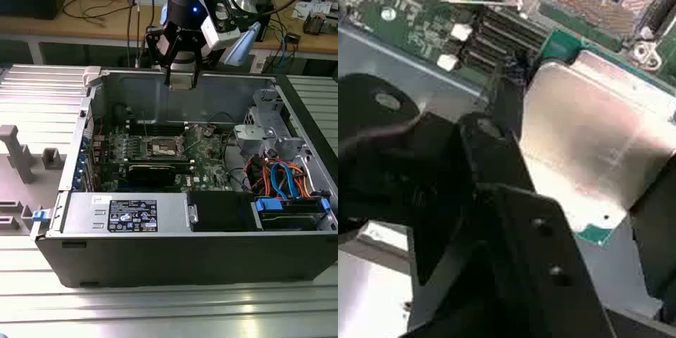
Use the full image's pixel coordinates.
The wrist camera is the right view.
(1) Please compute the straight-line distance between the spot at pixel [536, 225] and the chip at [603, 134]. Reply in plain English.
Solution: ~6.6 cm
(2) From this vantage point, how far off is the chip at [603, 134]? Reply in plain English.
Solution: Depth: 14.8 cm.
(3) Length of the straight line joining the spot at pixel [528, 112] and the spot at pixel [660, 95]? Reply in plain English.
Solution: Somewhere around 4.1 cm.
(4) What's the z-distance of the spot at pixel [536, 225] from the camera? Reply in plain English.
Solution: I'd say 8.8 cm.
